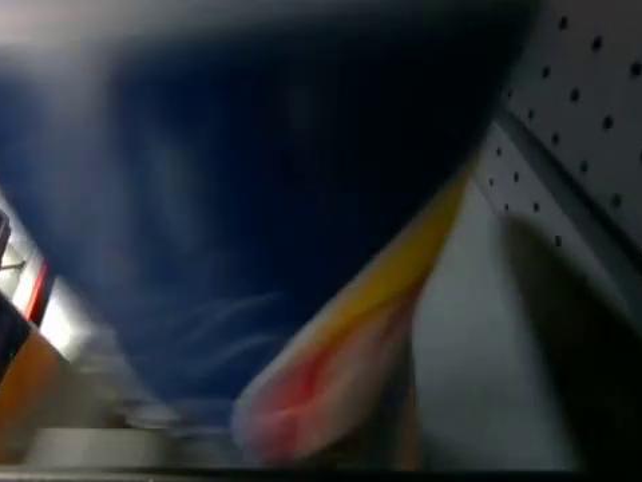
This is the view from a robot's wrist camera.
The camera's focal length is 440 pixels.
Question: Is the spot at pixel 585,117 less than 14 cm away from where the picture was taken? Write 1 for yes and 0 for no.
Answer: 0

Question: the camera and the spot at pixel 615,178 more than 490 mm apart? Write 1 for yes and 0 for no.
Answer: 0

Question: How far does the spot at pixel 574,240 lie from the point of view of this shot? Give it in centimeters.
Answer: It's roughly 21.4 cm from the lens.

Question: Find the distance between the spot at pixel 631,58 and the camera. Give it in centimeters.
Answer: Somewhere near 17.8 cm.

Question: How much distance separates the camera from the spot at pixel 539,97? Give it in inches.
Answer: About 9.4 in from the camera.

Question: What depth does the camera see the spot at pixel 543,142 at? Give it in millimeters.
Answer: 241 mm, roughly.

